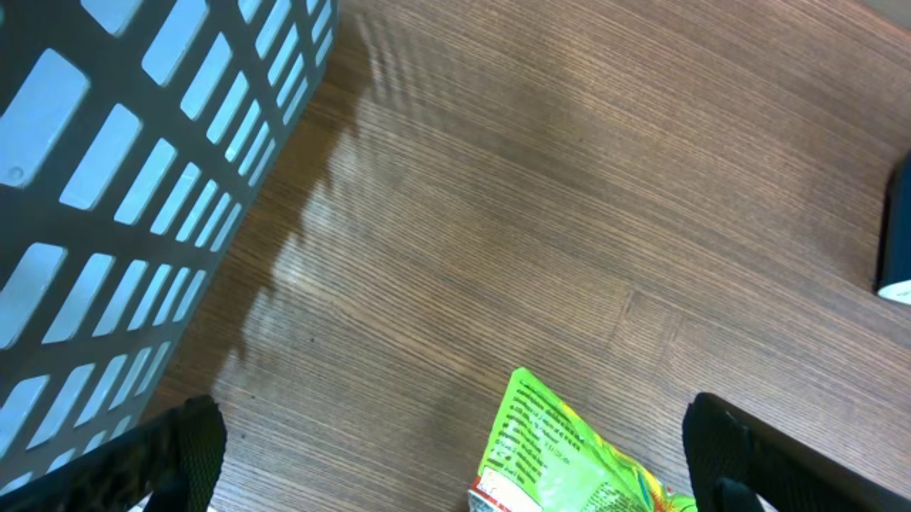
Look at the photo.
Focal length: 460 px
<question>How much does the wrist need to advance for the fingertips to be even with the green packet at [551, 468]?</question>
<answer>104 millimeters.</answer>
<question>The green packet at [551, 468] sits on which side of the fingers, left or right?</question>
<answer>Right.</answer>
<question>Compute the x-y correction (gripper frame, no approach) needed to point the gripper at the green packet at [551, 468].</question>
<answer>Right by 52 millimeters and down by 141 millimeters.</answer>
